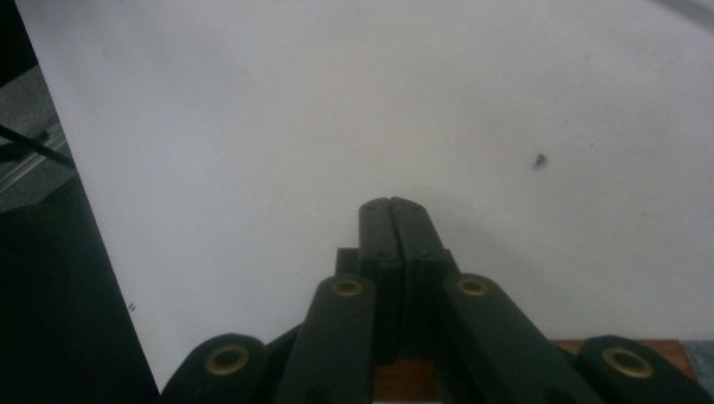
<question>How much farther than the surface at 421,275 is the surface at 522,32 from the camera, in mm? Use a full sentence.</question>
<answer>Seen from the camera, the surface at 522,32 lies further off than the surface at 421,275 by about 63 millimeters.</answer>
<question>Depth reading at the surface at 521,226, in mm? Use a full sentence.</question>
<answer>The estimated depth of the surface at 521,226 from the camera is 114 millimeters.</answer>
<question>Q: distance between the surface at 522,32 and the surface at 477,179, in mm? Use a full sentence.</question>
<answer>distance from the surface at 522,32 to the surface at 477,179 is roughly 63 millimeters</answer>
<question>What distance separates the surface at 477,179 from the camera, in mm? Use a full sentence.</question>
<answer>The surface at 477,179 is at a depth of 123 millimeters.</answer>
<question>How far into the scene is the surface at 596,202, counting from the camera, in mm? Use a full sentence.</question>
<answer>Relative to the camera, the surface at 596,202 sits at a depth of 112 millimeters.</answer>
